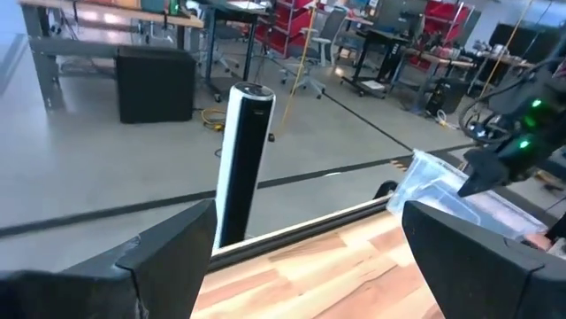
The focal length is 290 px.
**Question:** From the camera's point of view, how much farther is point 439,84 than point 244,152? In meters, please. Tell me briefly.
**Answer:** Something like 3.82 m.

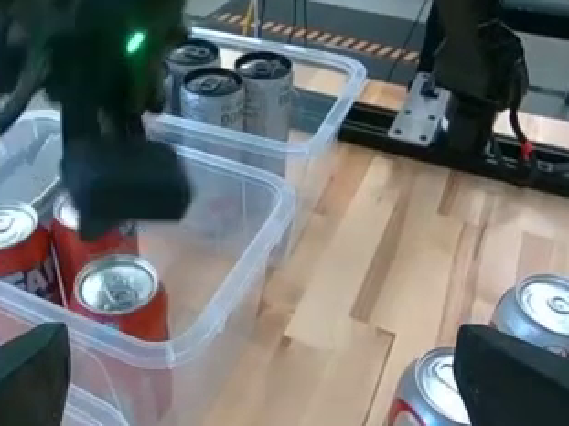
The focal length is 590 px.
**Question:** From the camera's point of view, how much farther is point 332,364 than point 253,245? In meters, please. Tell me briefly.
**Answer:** Something like 0.11 m.

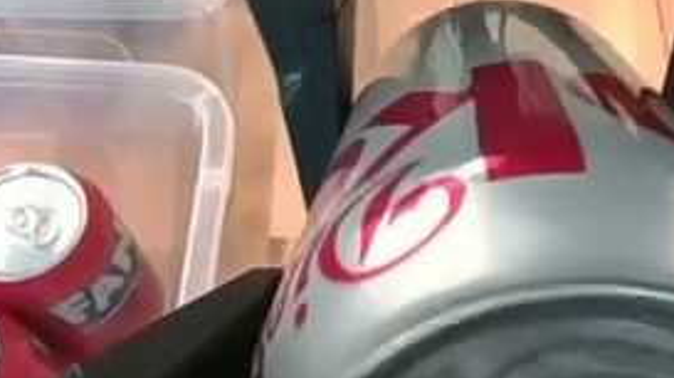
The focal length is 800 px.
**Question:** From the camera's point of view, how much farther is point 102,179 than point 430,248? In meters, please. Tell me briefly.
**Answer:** Something like 0.44 m.

